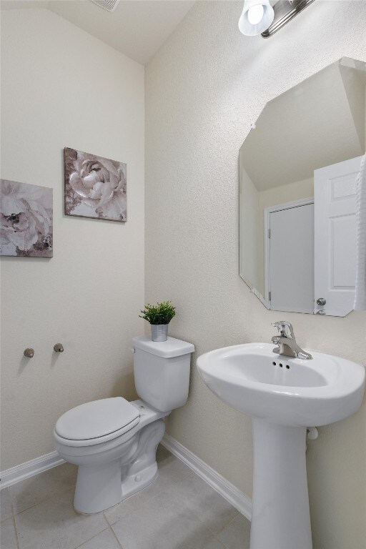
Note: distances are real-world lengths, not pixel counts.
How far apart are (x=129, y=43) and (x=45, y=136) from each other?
0.91 metres

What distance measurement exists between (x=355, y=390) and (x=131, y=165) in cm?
188

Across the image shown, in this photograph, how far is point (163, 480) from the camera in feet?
4.86

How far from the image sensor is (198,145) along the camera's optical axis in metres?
1.56

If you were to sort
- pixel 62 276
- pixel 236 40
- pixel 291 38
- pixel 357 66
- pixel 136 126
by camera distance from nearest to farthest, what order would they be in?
pixel 357 66 < pixel 291 38 < pixel 236 40 < pixel 62 276 < pixel 136 126

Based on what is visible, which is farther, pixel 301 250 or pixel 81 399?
pixel 81 399

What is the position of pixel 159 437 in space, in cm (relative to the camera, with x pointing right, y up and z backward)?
(-14, -95, -157)

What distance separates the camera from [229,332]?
4.51 feet

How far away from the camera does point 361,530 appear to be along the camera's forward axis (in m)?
0.90

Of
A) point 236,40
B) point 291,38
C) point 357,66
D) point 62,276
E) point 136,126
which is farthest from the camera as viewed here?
point 136,126

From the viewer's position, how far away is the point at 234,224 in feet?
4.47

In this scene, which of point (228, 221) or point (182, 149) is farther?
point (182, 149)

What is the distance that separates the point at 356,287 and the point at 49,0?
7.17 feet

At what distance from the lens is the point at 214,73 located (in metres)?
1.46

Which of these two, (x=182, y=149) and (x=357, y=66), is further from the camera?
(x=182, y=149)

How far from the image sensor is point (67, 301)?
1.68 m

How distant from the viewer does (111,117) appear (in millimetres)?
1867

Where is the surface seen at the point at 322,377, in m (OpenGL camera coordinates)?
(0.45, -0.34, -0.88)

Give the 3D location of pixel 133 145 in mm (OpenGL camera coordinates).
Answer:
(-367, 952, -1987)

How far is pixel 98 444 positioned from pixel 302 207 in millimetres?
1330

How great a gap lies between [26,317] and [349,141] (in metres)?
1.74

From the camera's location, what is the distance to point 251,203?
1.27 metres

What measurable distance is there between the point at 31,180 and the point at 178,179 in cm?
86
